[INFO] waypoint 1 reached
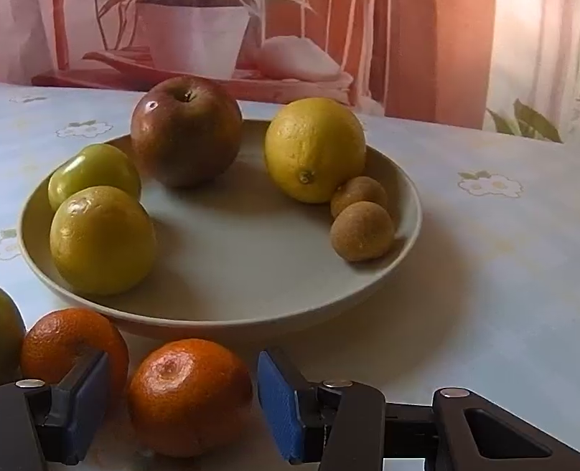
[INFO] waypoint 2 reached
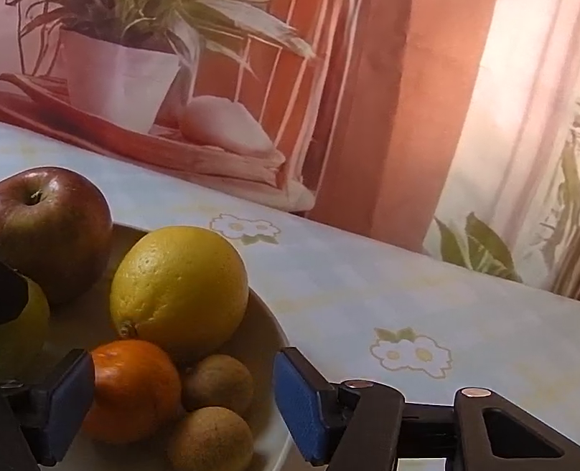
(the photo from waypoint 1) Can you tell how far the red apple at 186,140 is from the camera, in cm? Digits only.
28
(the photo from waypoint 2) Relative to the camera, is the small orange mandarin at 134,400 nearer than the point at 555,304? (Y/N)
Y
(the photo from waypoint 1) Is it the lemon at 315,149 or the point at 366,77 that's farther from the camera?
point at 366,77
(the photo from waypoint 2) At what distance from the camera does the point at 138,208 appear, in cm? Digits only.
34
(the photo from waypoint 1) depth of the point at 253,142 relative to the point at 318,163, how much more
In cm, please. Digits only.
7
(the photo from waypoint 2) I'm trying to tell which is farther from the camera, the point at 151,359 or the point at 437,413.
point at 151,359
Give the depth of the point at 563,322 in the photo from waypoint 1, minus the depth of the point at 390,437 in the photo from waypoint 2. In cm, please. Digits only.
14
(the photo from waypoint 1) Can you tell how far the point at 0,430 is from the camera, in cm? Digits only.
7
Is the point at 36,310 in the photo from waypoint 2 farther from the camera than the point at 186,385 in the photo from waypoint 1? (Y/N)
Y
